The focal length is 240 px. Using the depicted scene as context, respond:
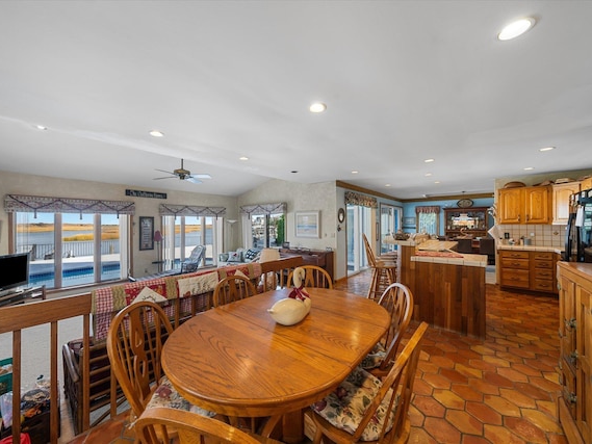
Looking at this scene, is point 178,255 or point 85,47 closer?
point 85,47

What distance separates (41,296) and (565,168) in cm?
954

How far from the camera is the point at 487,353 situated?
264 centimetres

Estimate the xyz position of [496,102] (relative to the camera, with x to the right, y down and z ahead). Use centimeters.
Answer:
(161, -97, 203)

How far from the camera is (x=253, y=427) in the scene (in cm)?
109

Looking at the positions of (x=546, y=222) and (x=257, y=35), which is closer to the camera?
(x=257, y=35)

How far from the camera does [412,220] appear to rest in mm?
9954

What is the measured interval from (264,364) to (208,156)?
130 inches

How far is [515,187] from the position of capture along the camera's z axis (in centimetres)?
506

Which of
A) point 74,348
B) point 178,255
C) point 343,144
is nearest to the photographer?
point 74,348

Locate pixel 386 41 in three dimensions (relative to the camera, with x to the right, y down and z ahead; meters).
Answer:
(0.48, -0.98, 1.33)

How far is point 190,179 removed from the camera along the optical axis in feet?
15.7

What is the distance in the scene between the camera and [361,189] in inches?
266

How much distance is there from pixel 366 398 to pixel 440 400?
121 centimetres

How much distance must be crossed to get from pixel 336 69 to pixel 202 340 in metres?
1.77

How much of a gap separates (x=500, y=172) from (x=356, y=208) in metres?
3.22

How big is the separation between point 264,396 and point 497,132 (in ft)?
11.0

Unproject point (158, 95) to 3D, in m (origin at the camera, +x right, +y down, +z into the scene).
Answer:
(-1.08, -0.99, 1.83)

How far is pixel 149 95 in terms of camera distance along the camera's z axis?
183 cm

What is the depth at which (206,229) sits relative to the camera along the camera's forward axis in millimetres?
7734

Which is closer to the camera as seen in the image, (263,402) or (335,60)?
(263,402)

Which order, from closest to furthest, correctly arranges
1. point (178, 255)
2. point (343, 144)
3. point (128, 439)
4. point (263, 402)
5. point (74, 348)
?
point (263, 402) < point (128, 439) < point (74, 348) < point (343, 144) < point (178, 255)

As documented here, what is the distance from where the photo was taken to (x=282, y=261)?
2.88 meters
